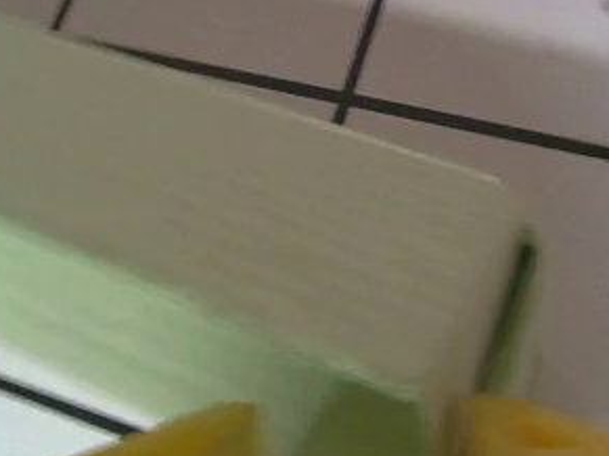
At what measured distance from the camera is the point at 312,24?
23.6 cm

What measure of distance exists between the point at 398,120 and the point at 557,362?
0.07 m

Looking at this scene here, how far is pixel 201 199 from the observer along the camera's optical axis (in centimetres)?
11.0

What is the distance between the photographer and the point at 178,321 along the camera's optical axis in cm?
10.2

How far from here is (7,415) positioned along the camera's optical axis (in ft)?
0.74

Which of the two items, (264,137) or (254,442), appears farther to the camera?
(264,137)

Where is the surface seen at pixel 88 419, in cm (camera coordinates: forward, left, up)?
(22.1, 5.5, -4.9)

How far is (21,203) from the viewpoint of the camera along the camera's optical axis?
0.12 m

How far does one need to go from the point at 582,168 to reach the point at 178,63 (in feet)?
0.39

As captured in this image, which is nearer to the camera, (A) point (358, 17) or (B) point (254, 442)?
(B) point (254, 442)

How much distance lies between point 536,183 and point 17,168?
0.13 m

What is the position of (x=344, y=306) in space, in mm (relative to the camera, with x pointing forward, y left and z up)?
(98, -5, -9)

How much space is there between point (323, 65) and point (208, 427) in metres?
0.16

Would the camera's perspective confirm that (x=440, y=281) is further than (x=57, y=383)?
No

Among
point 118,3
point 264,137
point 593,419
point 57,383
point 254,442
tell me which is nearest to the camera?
point 254,442

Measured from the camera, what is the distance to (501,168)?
0.691 ft

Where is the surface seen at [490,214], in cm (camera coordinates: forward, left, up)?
(10.6, -2.4, 0.2)

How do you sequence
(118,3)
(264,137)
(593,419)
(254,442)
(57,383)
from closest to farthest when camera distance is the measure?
(254,442) < (264,137) < (593,419) < (57,383) < (118,3)

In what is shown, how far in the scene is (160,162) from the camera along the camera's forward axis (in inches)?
4.56

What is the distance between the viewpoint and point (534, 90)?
21.4 cm

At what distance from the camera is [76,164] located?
12.0 centimetres

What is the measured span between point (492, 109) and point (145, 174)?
4.97 inches

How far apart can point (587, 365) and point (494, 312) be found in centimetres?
9.7
